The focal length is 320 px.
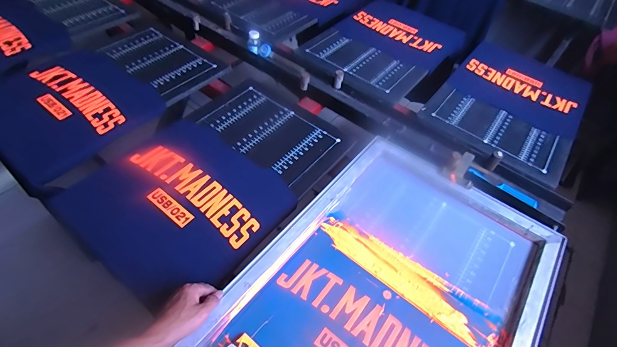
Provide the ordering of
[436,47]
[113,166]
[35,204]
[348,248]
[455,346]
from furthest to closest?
[35,204]
[436,47]
[113,166]
[348,248]
[455,346]

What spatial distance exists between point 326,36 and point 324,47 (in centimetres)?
7.9

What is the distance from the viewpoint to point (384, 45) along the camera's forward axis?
1140 mm

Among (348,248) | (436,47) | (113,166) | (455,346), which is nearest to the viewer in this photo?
(455,346)

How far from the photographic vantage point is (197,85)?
0.94 m

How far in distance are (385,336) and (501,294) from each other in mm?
247

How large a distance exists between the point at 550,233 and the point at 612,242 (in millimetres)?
1238

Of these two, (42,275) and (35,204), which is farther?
(35,204)

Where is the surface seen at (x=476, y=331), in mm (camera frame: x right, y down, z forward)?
(294, 277, 551)

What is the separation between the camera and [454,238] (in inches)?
26.41

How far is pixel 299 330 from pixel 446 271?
12.07 inches

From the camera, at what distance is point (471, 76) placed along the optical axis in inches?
41.28

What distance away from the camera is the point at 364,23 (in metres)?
1.22

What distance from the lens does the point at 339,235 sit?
2.170 feet

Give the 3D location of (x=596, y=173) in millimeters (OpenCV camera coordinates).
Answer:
(1530, 1, 1669)

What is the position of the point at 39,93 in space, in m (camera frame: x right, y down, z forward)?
(-0.718, -0.214, 0.868)

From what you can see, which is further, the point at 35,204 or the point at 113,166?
the point at 35,204

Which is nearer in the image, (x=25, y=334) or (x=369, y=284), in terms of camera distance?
(x=369, y=284)

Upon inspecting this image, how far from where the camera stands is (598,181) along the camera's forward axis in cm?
164.8

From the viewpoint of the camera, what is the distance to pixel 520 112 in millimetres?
951

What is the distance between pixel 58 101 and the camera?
32.83 inches

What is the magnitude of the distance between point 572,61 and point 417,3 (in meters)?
0.85

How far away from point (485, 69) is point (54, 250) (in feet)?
6.20
